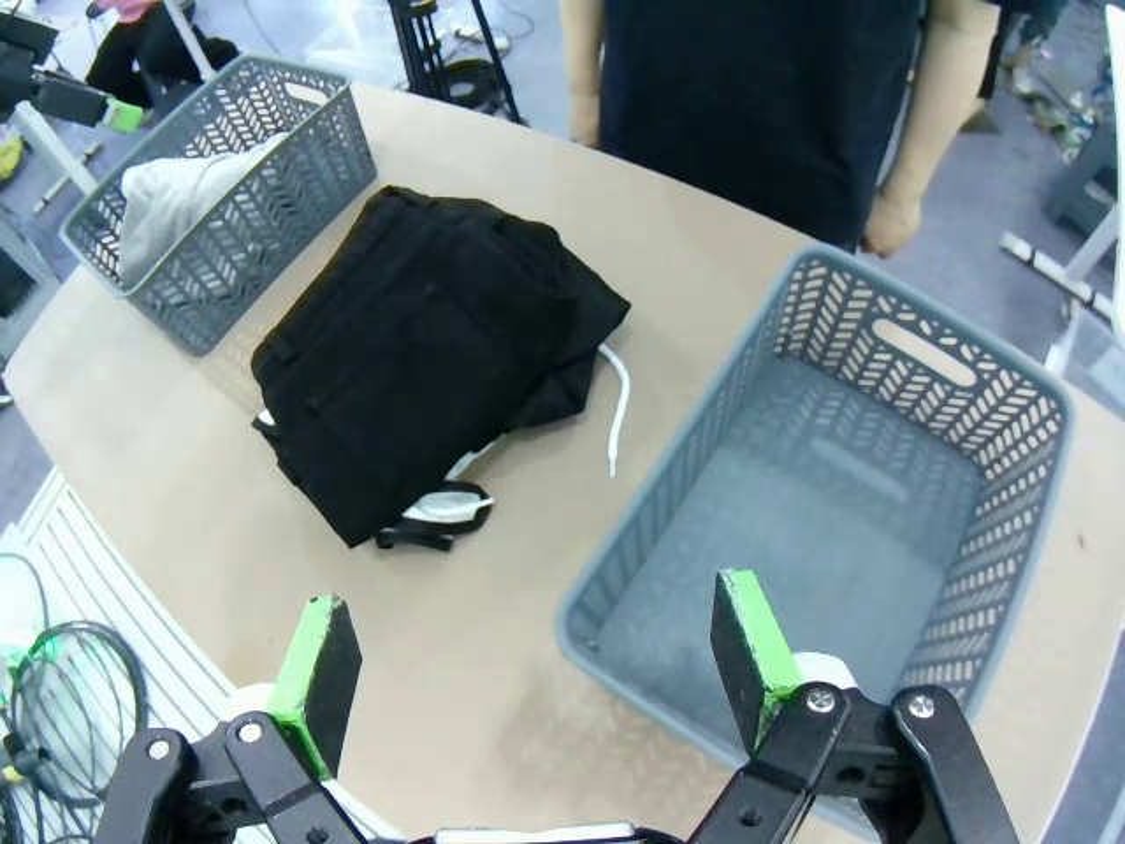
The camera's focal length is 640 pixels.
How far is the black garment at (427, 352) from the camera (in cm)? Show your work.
Real span ~ 26.0 cm
Edges: (296, 484), (551, 229)
Span in pixels = sqrt((551 - 296)**2 + (484 - 229)**2) = 361 px
Distance from the camera = focal length * real span / span in pixels = 640 * 26.0 / 361 = 46.1 cm
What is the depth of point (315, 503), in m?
0.416
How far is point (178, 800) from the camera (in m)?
0.075
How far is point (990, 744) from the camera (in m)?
0.353
